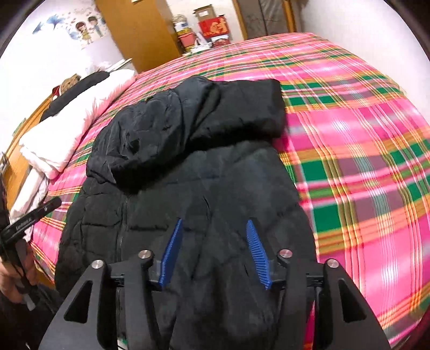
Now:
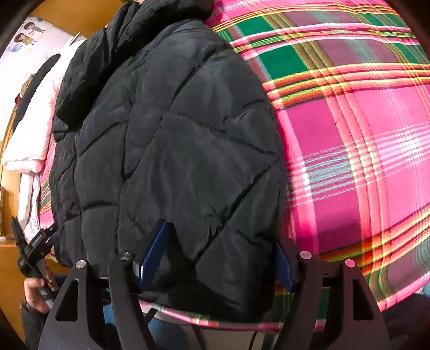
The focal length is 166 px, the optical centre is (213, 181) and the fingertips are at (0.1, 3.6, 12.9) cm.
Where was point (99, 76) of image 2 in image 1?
[170, 159]
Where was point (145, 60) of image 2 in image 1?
[225, 173]
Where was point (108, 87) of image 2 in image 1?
[176, 176]
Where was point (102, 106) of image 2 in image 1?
[169, 195]
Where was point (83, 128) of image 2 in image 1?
[137, 200]
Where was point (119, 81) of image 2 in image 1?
[194, 182]
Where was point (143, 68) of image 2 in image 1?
[222, 183]
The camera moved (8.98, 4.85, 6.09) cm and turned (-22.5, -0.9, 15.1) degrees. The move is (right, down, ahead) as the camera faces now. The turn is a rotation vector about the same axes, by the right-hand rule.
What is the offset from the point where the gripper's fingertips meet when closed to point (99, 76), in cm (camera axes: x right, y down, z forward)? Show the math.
Match in image 1: (170, 159)
Lens distortion: too large to triangulate
Depth by eye: about 16.8 cm
Right of the camera: about -17.2 cm
Down from the camera: about -15.8 cm
Offset = (right, down, depth) - fingertips = (-17.2, -15.8, 16.8) - (0.1, 3.6, 12.9) = (-17.3, -19.4, 3.9) cm
Between the fingers? no
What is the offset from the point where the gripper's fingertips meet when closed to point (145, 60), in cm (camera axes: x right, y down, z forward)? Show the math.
Match in image 1: (225, 173)
Lens distortion: too large to triangulate
Depth by eye: about 15.2 cm
Right of the camera: about -8.4 cm
Down from the camera: about -15.0 cm
Offset = (right, down, depth) - fingertips = (-8.4, -15.0, 15.2) - (0.1, 3.6, 12.9) = (-8.5, -18.6, 2.3) cm
Between the fingers? no
